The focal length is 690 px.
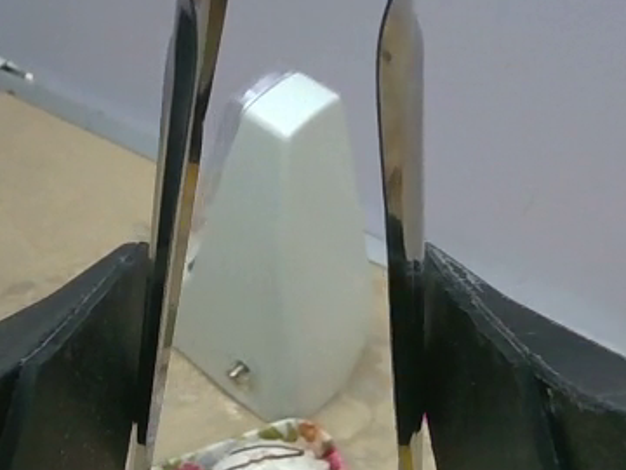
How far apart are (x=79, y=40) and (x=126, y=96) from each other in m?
0.061

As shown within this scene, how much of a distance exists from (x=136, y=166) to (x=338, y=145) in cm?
27.4

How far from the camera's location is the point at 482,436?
9.8cm

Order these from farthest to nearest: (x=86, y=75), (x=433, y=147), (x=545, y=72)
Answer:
(x=86, y=75) → (x=433, y=147) → (x=545, y=72)

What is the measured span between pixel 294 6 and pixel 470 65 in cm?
11.8

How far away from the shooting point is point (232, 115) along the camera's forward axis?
0.291 metres

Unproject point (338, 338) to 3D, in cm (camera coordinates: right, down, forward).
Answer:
(1.4, 5.7, 38.6)

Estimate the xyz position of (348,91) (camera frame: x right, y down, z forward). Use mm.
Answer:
(24, -96, 455)

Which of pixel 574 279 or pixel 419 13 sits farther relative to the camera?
pixel 574 279

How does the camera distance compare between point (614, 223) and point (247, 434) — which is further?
point (614, 223)

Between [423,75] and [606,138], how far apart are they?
0.110 m

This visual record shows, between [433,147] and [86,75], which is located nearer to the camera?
[433,147]

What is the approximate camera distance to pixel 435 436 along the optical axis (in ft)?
0.414

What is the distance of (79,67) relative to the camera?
58.6 centimetres

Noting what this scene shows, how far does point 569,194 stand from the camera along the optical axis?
16.58 inches

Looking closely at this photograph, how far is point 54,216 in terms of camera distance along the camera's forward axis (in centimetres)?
49.6

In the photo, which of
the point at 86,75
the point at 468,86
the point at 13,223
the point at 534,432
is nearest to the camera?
the point at 534,432

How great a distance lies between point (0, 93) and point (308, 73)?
297mm

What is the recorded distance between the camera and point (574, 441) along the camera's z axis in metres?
0.068

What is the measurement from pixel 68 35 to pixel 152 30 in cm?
10.2

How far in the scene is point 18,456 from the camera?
2.98 inches

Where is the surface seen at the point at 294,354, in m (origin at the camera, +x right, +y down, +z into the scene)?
(-0.010, 0.060, 0.355)

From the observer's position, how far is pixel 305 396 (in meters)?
0.386
